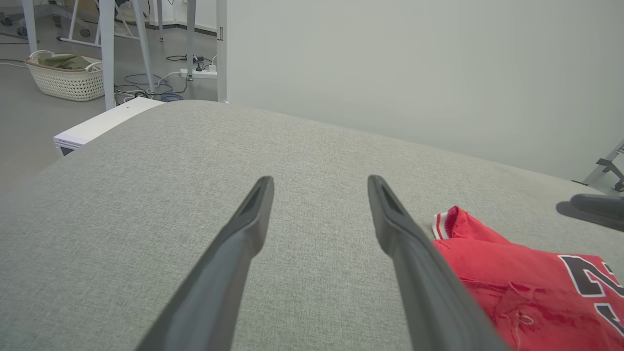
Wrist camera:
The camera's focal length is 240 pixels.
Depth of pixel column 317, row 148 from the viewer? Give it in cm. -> 38.3 centimeters
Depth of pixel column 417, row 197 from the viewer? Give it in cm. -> 32.4 centimeters
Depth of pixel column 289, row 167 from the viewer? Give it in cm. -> 32.6 centimeters
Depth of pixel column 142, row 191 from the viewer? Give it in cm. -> 25.3 centimeters
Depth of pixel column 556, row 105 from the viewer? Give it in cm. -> 60.9 centimeters
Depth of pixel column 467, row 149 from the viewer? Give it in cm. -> 71.9 centimeters
